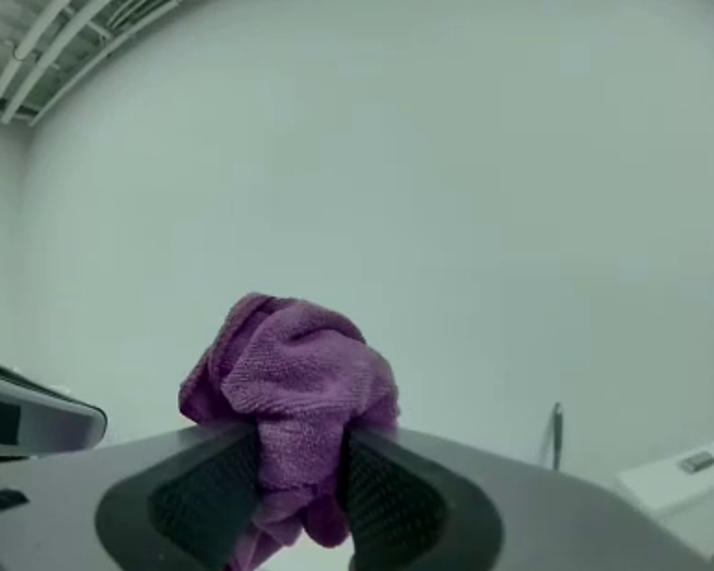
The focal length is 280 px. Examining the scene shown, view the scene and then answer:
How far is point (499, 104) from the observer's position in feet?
2.259

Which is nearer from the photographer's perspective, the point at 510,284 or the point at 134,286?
the point at 510,284

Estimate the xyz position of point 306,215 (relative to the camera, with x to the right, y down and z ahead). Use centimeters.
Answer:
(-14.4, -20.7, 80.5)

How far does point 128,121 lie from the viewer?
3.261 feet

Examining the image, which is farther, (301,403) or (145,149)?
(145,149)

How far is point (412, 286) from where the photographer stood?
0.741 m

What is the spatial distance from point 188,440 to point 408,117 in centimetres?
87.8

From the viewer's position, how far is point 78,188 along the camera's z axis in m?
1.083

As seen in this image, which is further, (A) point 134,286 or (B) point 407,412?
(A) point 134,286

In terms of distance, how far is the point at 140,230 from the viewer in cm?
96.0

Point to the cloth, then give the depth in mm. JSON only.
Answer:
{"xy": [288, 373], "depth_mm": 102}

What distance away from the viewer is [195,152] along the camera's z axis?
0.898m

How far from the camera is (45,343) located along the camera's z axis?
3.832 feet

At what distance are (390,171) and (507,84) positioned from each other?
0.438m

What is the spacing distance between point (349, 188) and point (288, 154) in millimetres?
239

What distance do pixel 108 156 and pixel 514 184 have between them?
176.3 centimetres

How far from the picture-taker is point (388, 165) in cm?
75.7

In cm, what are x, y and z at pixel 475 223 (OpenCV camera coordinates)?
(30.6, -15.6, 70.7)
